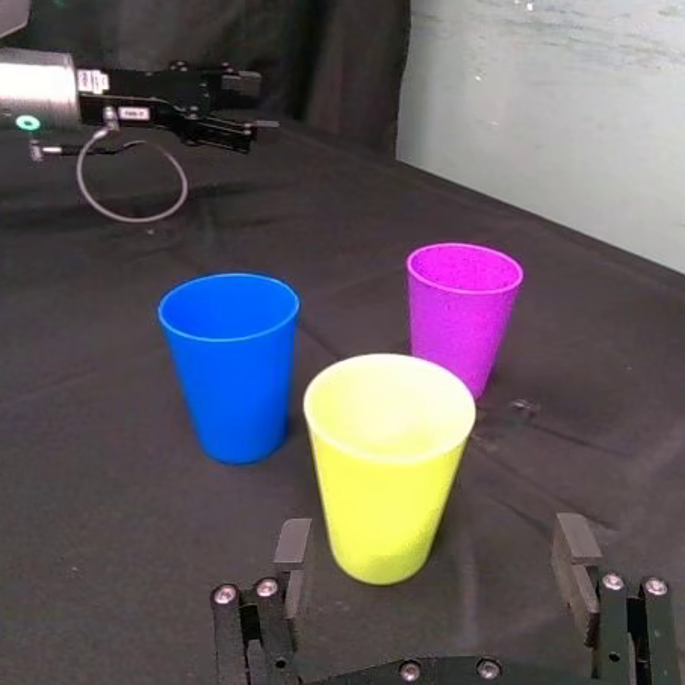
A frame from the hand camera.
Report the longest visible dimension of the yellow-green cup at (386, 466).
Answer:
9.3 centimetres.
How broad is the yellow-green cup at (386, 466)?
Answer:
5.6 centimetres wide.
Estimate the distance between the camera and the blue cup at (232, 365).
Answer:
Maybe 26.0 centimetres.
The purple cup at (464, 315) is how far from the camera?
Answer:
Approximately 31.1 centimetres.
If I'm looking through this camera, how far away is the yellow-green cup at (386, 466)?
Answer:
19.8 centimetres from the camera.
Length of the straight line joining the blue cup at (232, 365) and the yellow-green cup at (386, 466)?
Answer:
They're about 9.7 centimetres apart.
